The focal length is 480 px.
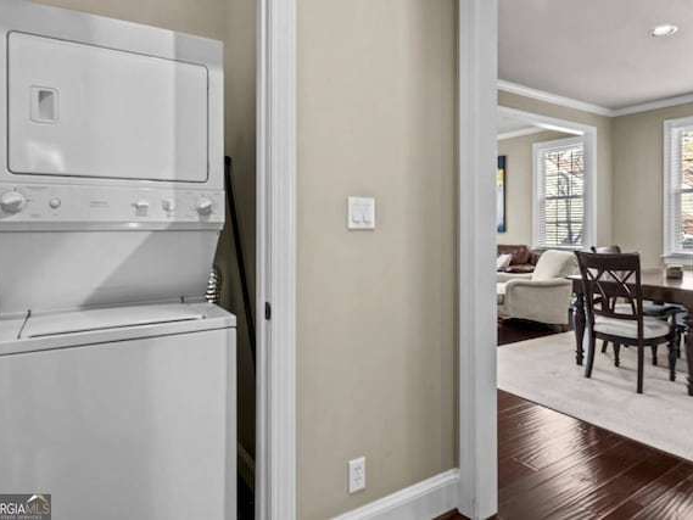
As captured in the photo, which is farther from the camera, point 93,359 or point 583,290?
point 583,290

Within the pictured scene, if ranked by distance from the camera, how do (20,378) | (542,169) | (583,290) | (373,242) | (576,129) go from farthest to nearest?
(542,169) > (576,129) > (583,290) > (373,242) > (20,378)

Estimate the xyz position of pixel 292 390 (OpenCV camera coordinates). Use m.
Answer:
(-0.17, 0.41, 1.53)

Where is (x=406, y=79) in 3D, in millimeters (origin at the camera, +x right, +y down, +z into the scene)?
(221, -665, 1764)

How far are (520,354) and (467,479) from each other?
8.73 feet

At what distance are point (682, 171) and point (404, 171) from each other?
5842 millimetres

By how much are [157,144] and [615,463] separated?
8.14ft

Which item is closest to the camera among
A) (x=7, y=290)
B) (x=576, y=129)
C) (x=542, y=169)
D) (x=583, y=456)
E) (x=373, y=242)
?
(x=7, y=290)

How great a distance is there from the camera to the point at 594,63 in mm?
4660

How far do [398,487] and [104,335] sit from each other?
46.7 inches

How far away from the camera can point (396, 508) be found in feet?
5.78

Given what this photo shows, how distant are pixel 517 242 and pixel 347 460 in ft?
22.2

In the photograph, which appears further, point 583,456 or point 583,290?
point 583,290

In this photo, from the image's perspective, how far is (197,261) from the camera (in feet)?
5.15

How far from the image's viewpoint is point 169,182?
144cm

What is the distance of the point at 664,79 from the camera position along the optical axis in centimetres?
514

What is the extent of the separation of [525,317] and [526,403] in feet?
7.82

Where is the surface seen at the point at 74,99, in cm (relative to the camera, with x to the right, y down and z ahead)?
(-72, -43, 130)

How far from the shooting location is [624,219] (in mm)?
6511

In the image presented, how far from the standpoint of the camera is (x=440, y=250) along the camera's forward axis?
1875 mm

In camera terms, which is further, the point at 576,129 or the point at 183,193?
the point at 576,129

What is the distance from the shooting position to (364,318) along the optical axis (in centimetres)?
169

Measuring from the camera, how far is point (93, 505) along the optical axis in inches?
47.2
